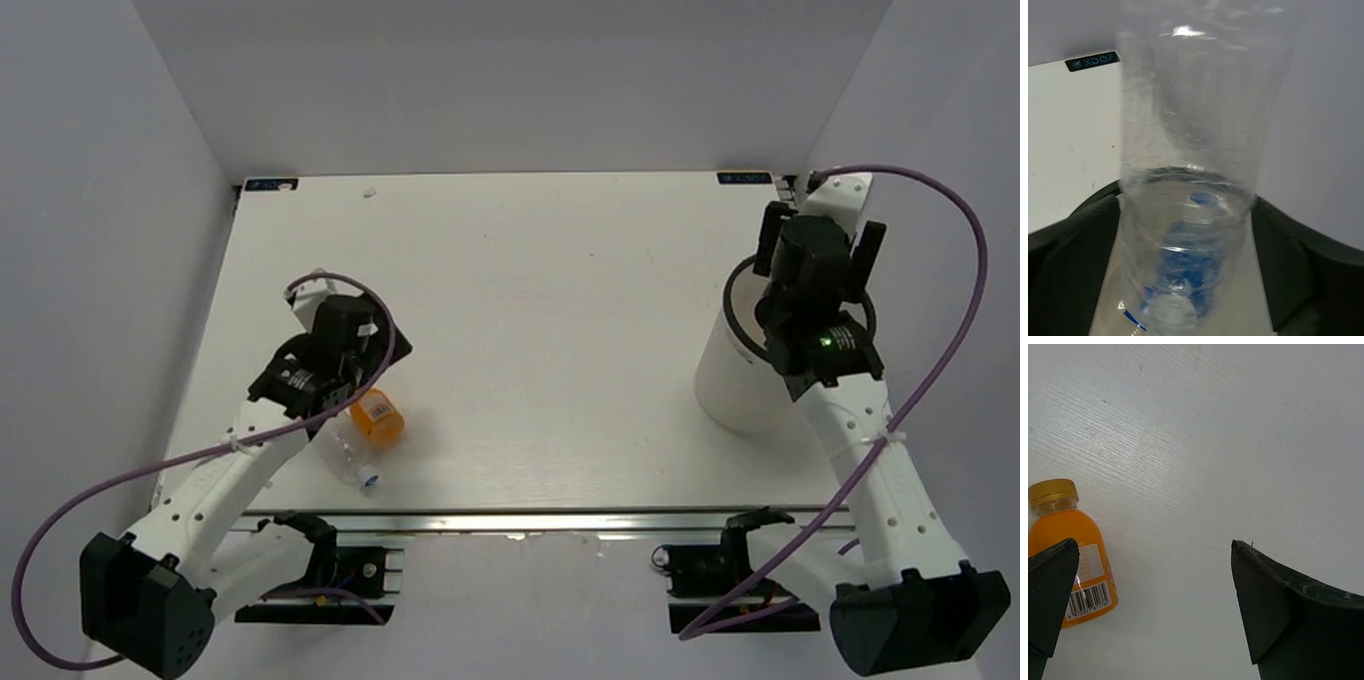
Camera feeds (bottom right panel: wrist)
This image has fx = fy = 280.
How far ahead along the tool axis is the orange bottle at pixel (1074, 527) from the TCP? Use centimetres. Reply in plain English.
The approach-axis offset between the TCP and the orange bottle at pixel (1074, 527) is 4.8 centimetres.

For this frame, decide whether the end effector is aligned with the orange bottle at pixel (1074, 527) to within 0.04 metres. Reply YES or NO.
NO

